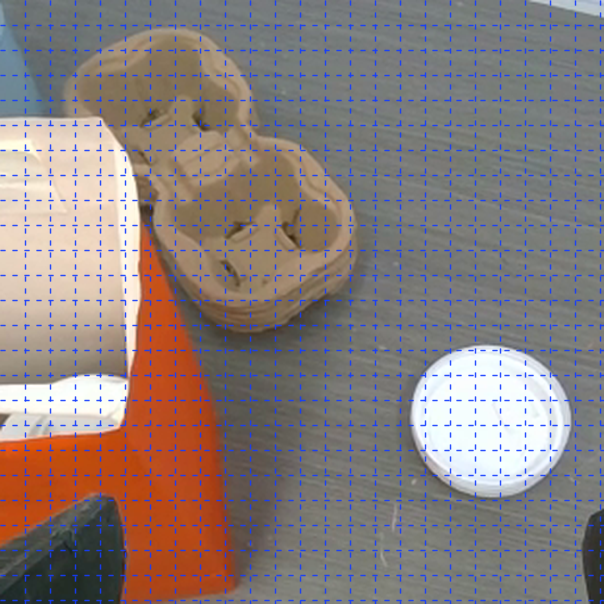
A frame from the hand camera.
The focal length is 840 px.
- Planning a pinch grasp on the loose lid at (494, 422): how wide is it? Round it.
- 9 centimeters
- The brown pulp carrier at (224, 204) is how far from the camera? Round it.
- 51 centimeters
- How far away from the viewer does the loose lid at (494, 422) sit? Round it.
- 50 centimeters
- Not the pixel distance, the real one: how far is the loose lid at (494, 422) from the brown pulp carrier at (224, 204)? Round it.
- 21 centimeters
